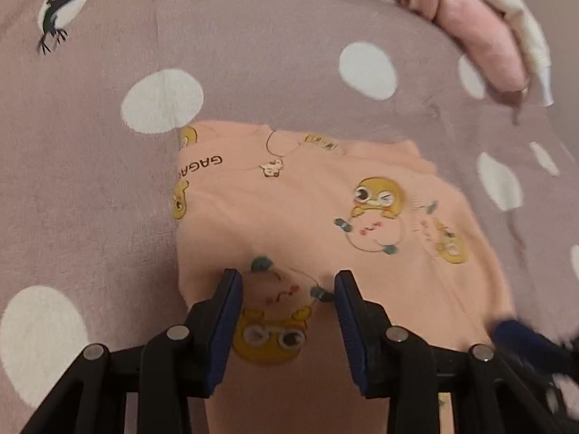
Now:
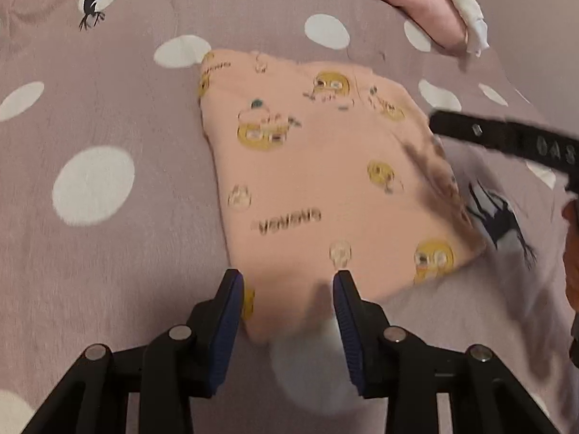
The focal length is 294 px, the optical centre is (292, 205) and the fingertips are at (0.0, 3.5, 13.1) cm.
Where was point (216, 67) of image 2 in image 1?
[199, 164]
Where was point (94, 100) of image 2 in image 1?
[38, 183]
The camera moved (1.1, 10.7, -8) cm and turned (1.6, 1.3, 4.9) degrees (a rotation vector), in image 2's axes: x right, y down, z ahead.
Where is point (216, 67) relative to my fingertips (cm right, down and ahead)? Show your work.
Same point in image 1: (199, 164)
Lens distortion: too large to triangulate
Depth ≈ 23.0 cm
Right of the camera ≈ -6.7 cm
Down from the camera ≈ -12.0 cm
From the fingertips = (right, down, depth) - fingertips = (-6.7, -12.0, 23.0) - (0.0, 3.5, 13.1) = (-6.7, -15.5, 9.9) cm
Would the fingertips close on that exact spot? no
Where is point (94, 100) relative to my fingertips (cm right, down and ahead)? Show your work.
Same point in image 1: (38, 183)
Lens distortion: too large to triangulate
Depth ≈ 21.9 cm
Right of the camera ≈ -18.9 cm
Down from the camera ≈ -10.0 cm
From the fingertips = (right, down, depth) - fingertips = (-18.9, -10.0, 21.9) - (0.0, 3.5, 13.1) = (-18.9, -13.5, 8.8) cm
Would the fingertips close on that exact spot? no
